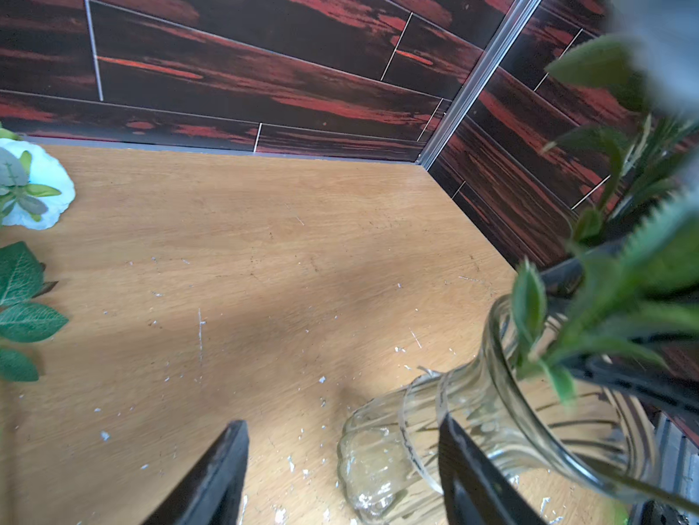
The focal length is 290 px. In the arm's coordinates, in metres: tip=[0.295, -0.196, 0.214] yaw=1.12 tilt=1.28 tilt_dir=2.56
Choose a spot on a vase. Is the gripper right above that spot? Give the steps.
Vase: at (389, 484)
Going straight down, the gripper lands at: (234, 519)
Offset right in the picture ≈ 0.096 m
Offset up in the picture ≈ 0.014 m
Picture right, in the arm's axes = (cos(yaw), sin(yaw)) = (cos(1.12), sin(1.12)) = (0.436, 0.900)
Picture up, in the arm's axes = (-sin(yaw), cos(yaw)) = (-0.900, 0.436)
Move = offset right × picture right + offset up × picture up = 0.096 × (0.436, 0.900) + 0.014 × (-0.900, 0.436) = (0.029, 0.093) m
Goal = tip + move = (0.295, -0.196) + (0.029, 0.093) = (0.324, -0.103) m
Length of the move = √(0.029² + 0.093²) = 0.097 m
Lined up (within 0.02 m)? 0.097 ≥ 0.02, so no
